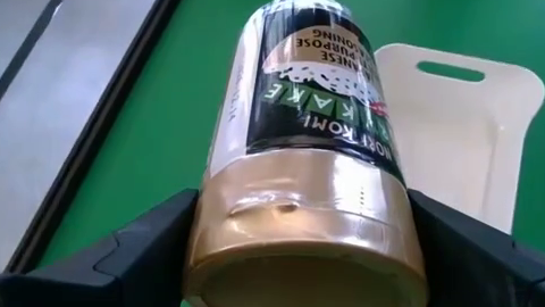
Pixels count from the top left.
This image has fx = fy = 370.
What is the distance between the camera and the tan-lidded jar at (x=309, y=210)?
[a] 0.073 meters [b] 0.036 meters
a
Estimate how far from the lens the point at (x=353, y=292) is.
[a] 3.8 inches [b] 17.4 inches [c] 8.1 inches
a
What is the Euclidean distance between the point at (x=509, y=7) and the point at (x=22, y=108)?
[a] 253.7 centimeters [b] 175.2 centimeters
b
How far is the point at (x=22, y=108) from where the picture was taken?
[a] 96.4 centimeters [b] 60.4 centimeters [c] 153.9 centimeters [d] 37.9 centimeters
c
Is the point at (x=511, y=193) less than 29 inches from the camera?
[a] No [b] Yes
b
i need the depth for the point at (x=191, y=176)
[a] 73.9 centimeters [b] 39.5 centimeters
b
